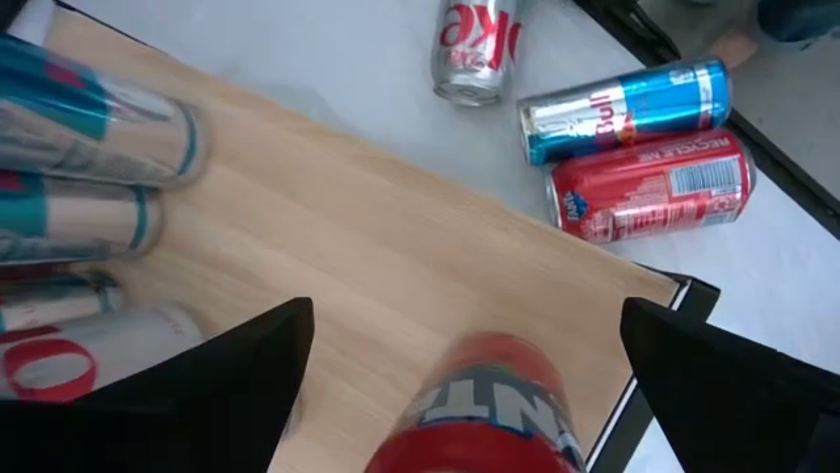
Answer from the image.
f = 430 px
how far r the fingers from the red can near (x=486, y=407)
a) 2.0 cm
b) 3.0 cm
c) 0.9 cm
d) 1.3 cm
b
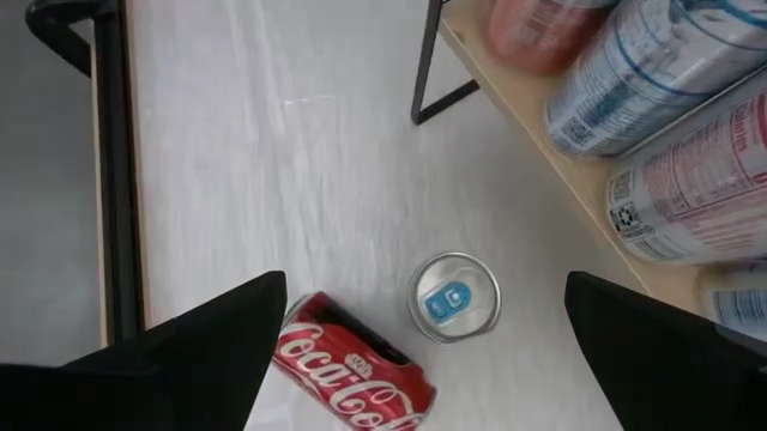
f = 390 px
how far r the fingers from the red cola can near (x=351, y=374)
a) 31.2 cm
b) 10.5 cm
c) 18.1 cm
c
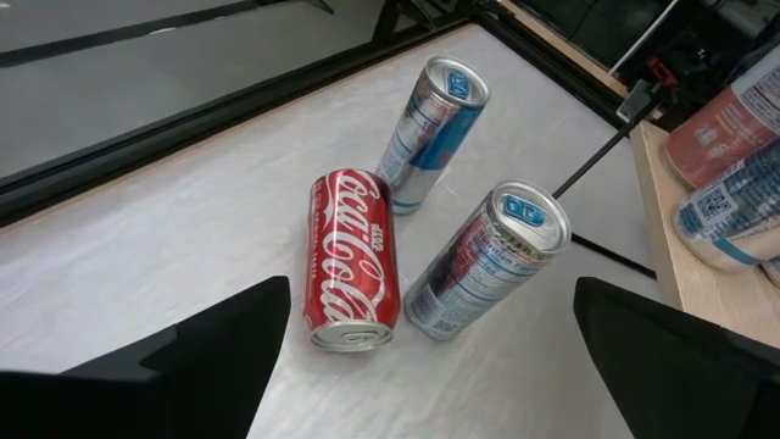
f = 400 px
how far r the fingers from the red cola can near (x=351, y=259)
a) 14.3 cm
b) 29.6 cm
a
